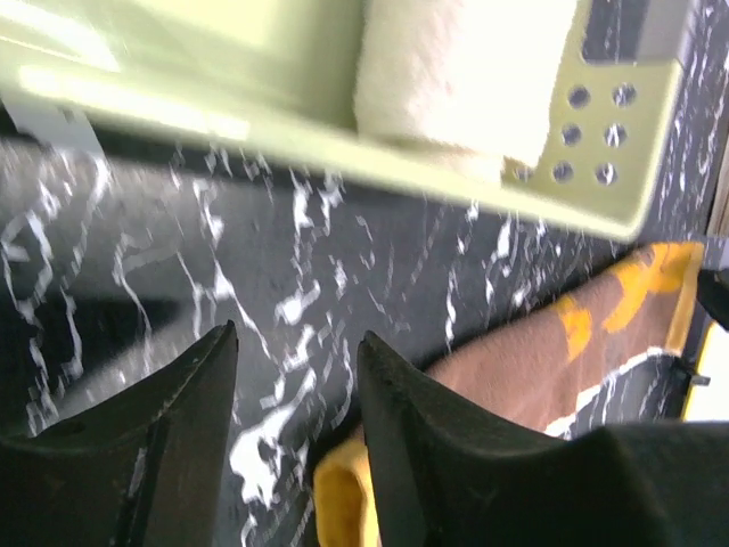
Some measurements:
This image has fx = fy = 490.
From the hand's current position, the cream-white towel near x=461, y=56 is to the right.
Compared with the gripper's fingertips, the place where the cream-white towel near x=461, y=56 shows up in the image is higher.
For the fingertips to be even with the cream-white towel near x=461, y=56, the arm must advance 2.2 in.
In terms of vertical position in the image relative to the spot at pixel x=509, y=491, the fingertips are further up.
